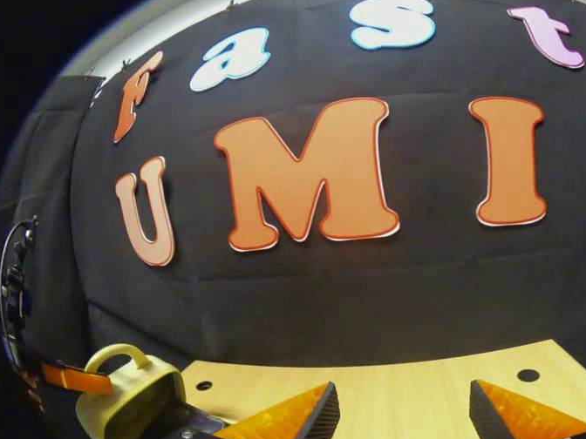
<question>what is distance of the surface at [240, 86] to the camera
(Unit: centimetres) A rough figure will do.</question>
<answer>Approx. 56 centimetres.</answer>
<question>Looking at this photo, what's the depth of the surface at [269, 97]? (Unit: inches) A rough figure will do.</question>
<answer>Approx. 21 inches.</answer>
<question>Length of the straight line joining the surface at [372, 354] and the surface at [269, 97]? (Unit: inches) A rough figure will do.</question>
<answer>Approx. 28 inches.</answer>
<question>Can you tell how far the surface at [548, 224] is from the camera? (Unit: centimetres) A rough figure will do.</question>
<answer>Approx. 40 centimetres.</answer>
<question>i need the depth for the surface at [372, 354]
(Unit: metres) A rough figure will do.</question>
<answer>Approx. 0.58 metres.</answer>
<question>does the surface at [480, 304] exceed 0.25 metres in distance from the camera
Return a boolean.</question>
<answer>True</answer>
